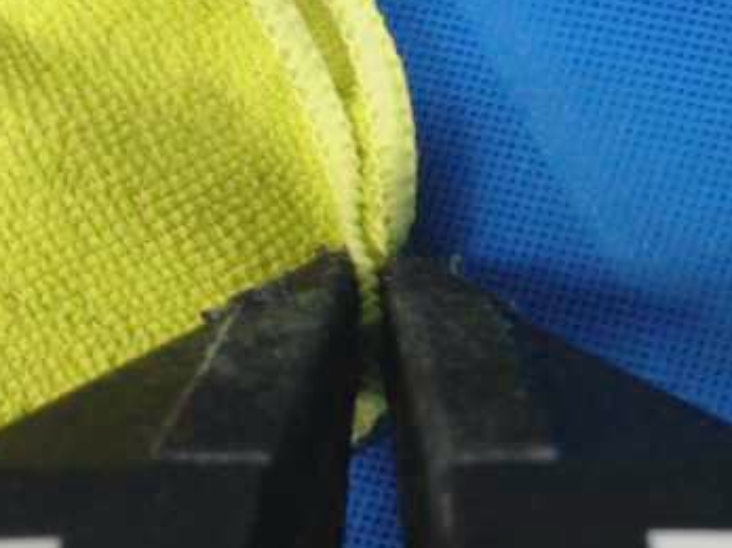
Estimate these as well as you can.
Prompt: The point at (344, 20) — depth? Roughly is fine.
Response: 0.15m.

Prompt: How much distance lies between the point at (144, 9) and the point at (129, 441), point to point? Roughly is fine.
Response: 0.07m.

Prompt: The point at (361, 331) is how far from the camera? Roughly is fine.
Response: 0.15m.

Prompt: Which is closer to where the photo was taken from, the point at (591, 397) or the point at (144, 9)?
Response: The point at (591, 397).

